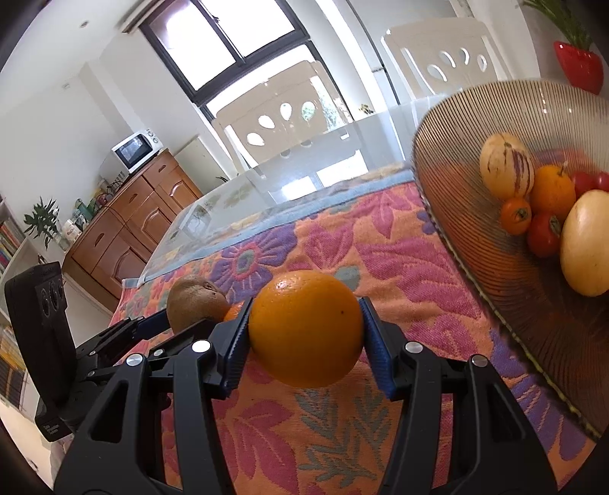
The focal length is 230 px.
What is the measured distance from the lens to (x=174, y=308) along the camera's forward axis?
0.162 meters

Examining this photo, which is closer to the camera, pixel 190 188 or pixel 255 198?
pixel 255 198

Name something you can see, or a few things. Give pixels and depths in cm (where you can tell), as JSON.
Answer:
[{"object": "ribbed amber bowl", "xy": [457, 213], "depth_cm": 10.6}, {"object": "striped pale fruit", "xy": [506, 166]}]

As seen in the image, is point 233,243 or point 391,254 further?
point 233,243

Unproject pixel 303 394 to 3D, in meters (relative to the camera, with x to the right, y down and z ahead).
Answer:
(-0.001, 0.088, 0.118)

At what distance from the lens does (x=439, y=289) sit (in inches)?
4.70

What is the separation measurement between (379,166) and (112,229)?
4.532 feet

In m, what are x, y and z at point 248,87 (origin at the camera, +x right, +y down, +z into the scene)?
(-0.422, -1.178, 1.450)

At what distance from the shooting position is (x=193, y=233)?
0.420 meters

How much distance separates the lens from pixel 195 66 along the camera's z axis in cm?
126.8

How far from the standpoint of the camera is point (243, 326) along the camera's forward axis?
0.093m

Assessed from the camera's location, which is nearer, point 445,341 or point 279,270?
point 445,341

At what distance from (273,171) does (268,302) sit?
1.233 feet

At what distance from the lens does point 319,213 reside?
0.228 metres

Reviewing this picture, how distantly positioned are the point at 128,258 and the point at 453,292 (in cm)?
143.9

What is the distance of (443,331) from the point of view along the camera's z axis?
0.103 meters

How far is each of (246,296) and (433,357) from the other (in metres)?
0.168

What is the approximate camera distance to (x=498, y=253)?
10.6cm
